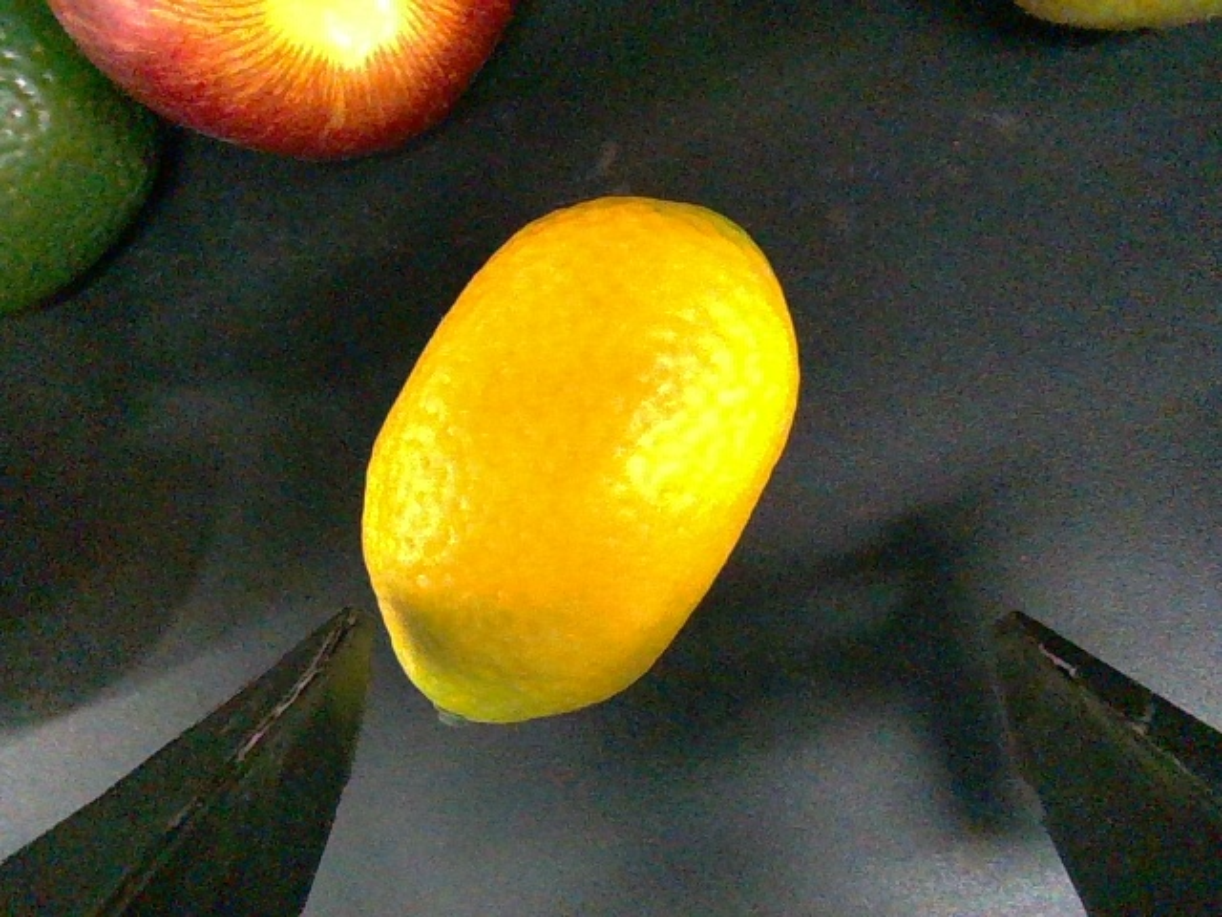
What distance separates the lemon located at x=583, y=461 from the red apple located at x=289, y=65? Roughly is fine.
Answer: About 7 cm
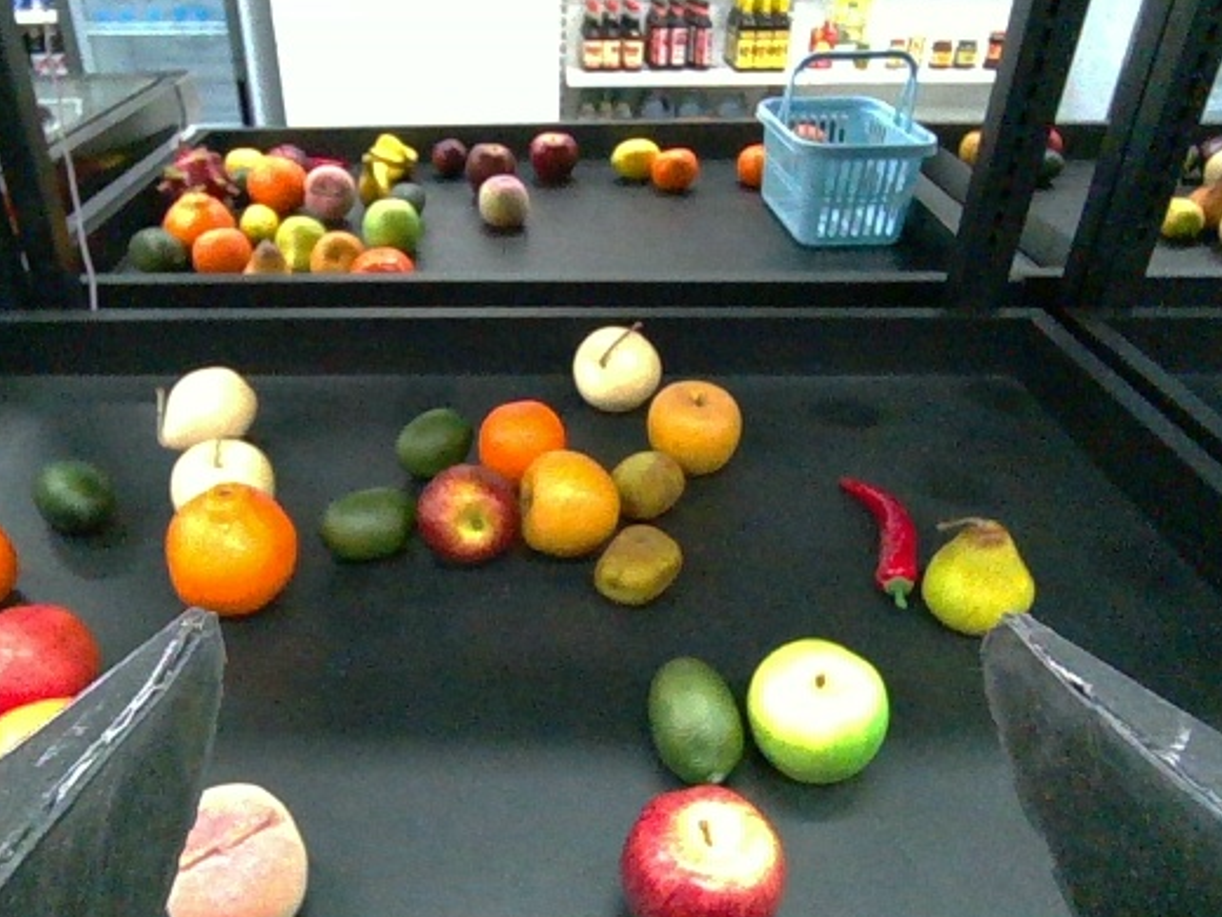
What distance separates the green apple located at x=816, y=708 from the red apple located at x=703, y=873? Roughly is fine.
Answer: About 15 cm
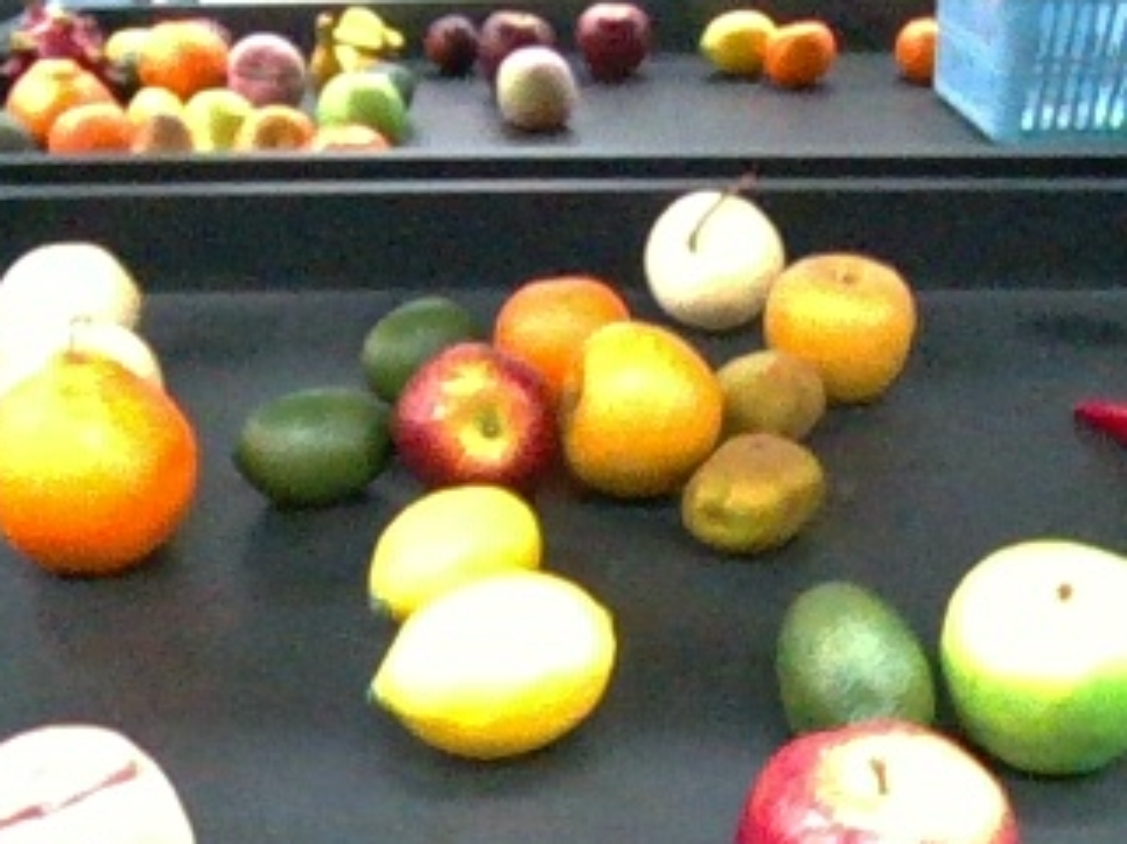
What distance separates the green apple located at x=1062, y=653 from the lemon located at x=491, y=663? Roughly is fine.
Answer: About 21 cm
